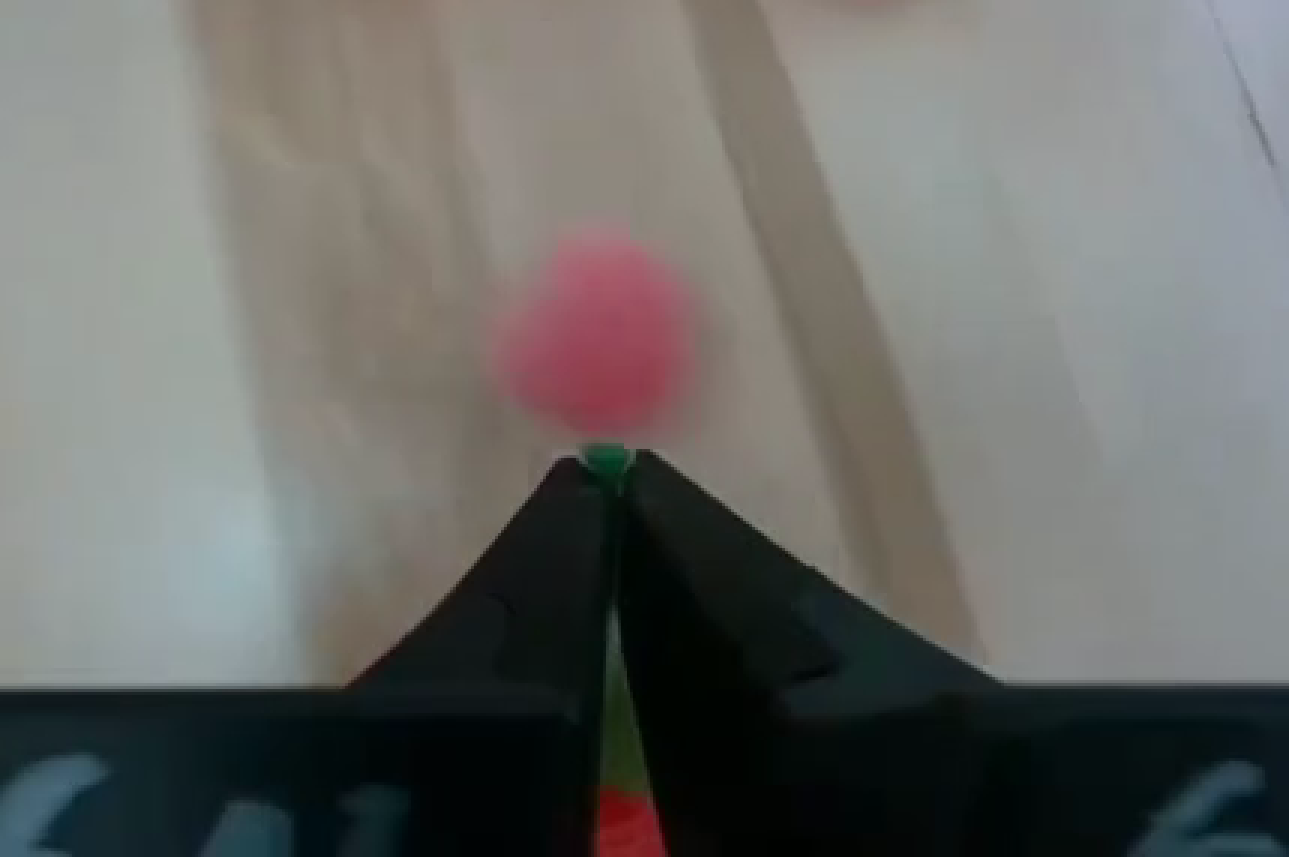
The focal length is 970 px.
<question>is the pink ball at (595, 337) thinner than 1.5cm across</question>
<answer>Nope.</answer>
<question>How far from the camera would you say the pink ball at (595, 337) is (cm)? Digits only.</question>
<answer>16.5</answer>
